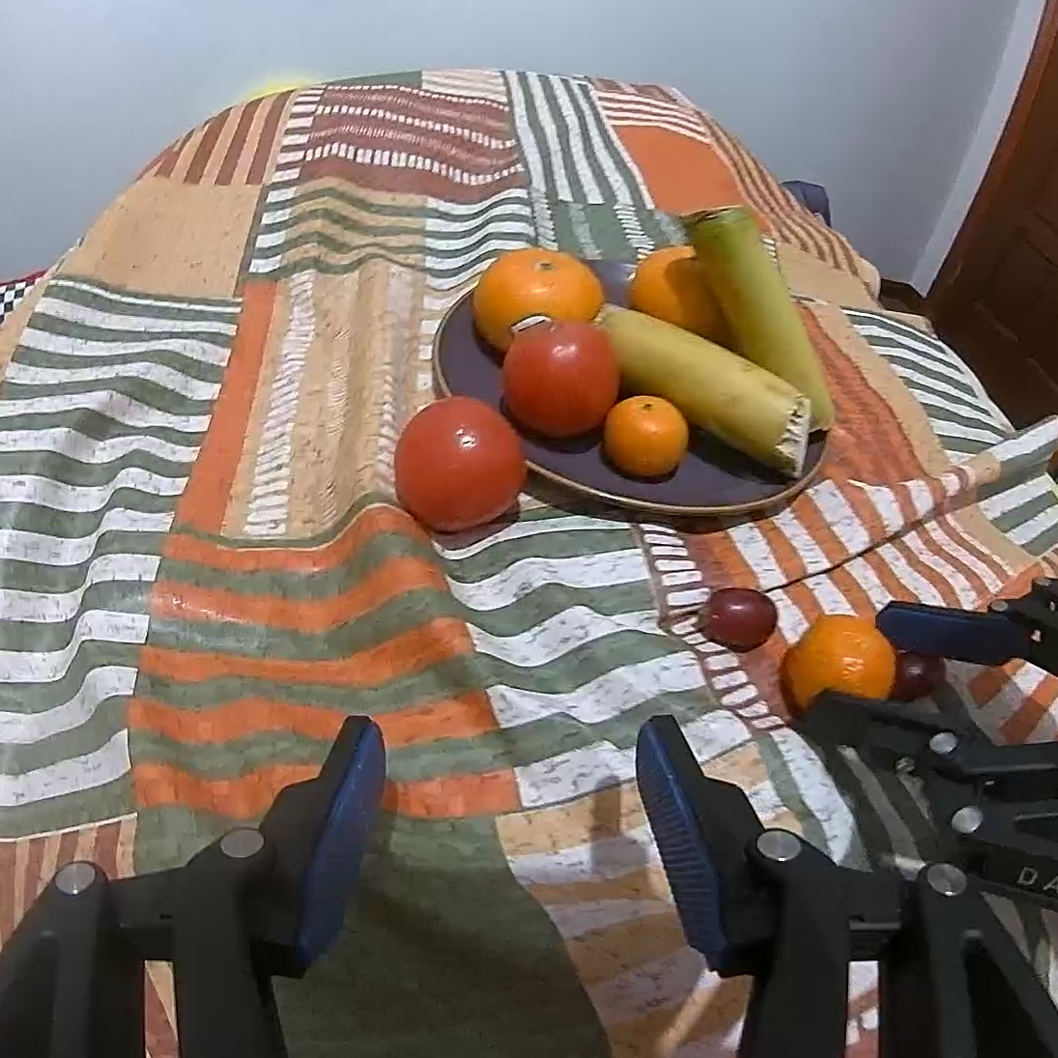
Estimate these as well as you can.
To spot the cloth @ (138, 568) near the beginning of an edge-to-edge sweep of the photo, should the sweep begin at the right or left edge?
left
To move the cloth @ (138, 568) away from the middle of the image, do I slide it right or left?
left
